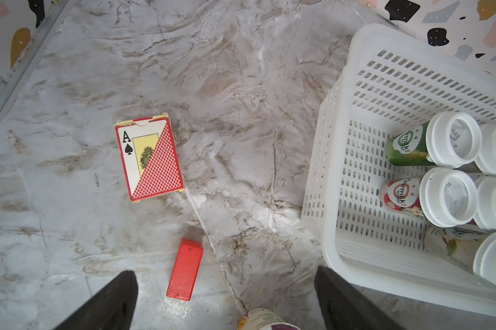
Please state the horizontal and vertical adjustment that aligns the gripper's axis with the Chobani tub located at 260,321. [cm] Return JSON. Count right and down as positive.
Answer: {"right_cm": 3.9, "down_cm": 15.7}
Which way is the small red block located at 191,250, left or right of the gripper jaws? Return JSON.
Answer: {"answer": "left"}
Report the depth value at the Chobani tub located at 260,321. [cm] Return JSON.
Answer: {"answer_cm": 21.9}
